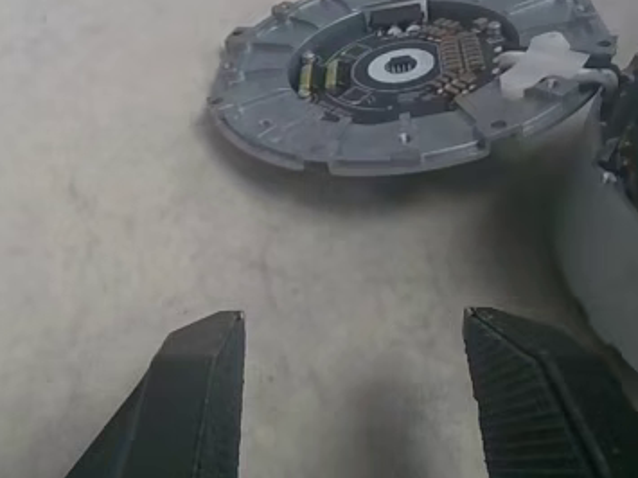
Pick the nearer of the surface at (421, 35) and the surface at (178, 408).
The surface at (178, 408).
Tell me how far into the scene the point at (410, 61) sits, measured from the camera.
153 mm.
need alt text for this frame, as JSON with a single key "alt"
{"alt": "Two dark gripper fingers over a pale surface, with a round metal part holding a circuit board beyond them"}
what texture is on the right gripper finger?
fine parallel ridges
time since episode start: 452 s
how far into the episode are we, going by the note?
452 s
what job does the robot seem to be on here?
probably handling or assembling an electromechanical part
